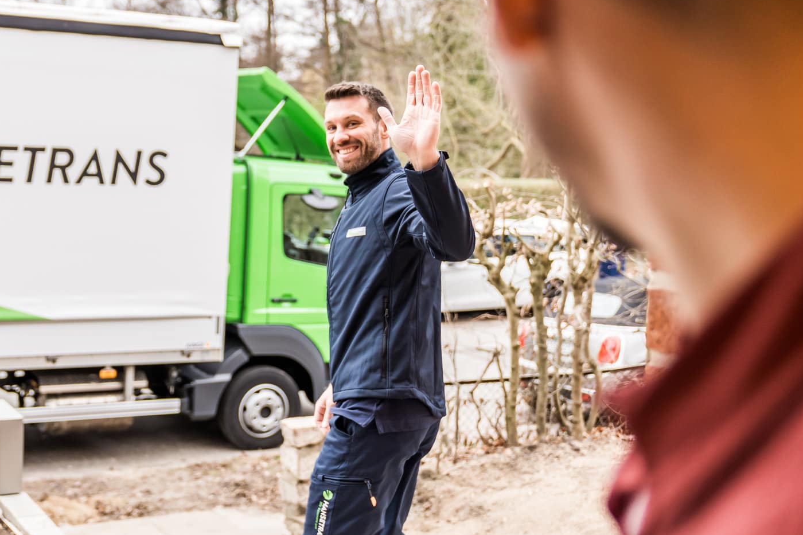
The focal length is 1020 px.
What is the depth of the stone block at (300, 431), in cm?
507.0
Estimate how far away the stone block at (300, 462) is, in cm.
508.6
